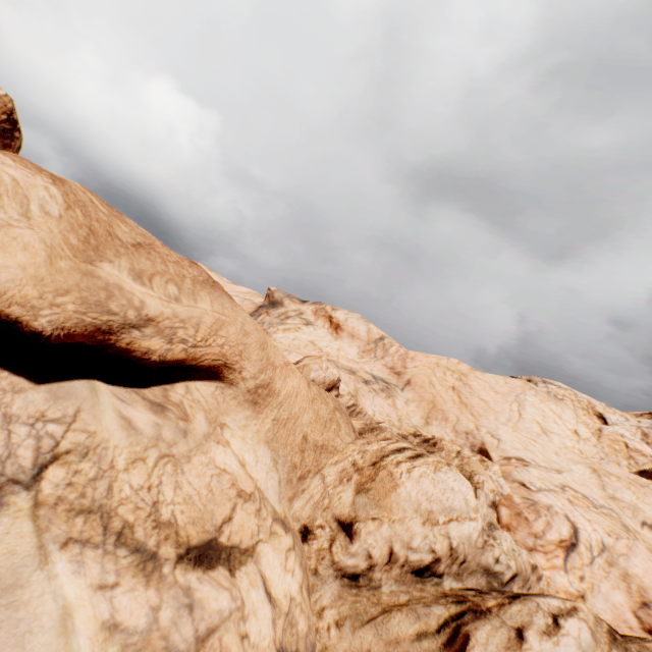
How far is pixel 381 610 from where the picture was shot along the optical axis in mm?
7602

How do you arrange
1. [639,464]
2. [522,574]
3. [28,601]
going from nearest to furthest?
[28,601]
[522,574]
[639,464]

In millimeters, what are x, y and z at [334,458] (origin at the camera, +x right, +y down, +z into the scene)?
(281, 4314, 10578)

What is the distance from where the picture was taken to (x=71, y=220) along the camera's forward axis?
664 centimetres

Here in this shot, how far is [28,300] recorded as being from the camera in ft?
17.7

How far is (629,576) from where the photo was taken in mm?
12633

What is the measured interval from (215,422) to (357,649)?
5733 mm

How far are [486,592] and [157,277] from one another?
10.7 m

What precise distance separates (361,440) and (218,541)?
603cm

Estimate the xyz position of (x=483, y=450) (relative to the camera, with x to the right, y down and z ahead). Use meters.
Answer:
(8.89, 7.05, 18.41)

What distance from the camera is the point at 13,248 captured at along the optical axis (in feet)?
18.0

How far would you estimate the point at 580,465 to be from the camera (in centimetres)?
1803

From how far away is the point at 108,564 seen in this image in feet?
15.1

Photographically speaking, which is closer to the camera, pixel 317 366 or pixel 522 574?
pixel 522 574

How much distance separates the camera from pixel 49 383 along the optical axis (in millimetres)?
6199

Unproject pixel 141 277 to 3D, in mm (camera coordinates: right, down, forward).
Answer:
(-4205, -1101, 7414)

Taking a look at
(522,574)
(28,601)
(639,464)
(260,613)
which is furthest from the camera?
(639,464)

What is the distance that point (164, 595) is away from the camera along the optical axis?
15.3ft

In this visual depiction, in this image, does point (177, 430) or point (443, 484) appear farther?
point (443, 484)

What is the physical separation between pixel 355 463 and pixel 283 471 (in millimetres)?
2533

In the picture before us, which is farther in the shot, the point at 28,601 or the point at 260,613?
the point at 260,613

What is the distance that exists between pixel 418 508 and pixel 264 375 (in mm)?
5531

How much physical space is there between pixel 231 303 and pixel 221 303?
0.55 metres
